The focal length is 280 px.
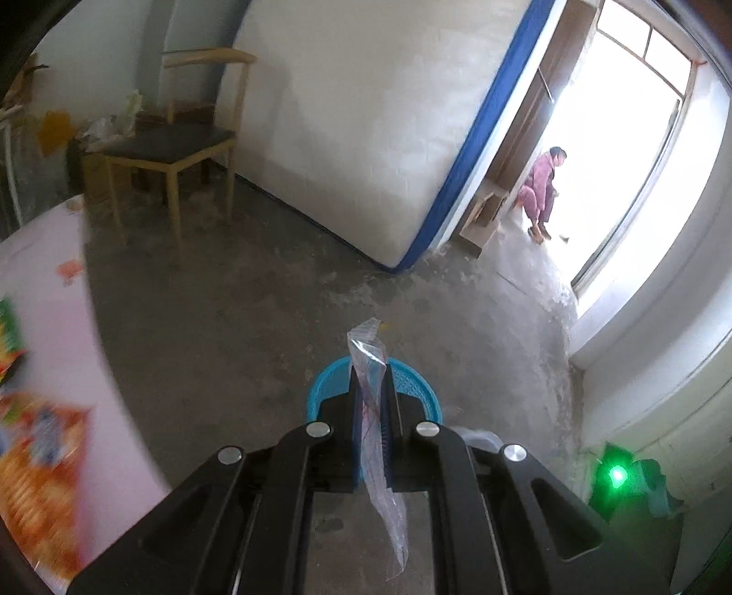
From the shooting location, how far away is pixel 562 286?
1.648 meters

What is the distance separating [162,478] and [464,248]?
1.570 metres

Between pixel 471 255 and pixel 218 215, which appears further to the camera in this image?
pixel 471 255

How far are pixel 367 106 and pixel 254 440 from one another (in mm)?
1044

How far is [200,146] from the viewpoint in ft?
1.970

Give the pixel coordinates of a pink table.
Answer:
(51, 293)

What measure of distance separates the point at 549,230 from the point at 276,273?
8.415 feet

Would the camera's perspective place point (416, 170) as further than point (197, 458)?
Yes

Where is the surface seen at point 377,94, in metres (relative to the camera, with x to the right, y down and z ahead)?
(0.038, -0.721, 0.750)

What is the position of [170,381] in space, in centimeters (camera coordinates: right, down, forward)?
(-47.3, 17.7, 54.8)

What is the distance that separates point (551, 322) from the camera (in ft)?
4.110

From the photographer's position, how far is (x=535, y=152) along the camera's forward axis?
139.8 cm

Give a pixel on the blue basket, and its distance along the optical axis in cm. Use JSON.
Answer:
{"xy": [412, 380], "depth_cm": 52.5}

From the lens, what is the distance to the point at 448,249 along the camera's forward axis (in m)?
1.362

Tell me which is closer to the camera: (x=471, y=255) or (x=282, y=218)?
(x=282, y=218)

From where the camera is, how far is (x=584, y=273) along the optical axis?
163.7 cm

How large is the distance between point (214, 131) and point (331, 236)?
0.631 m

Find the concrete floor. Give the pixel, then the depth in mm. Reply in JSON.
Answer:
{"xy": [256, 293], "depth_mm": 812}

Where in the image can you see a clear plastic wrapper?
(368, 353)

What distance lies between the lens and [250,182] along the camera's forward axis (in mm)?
1231

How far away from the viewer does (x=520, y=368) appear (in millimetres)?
946
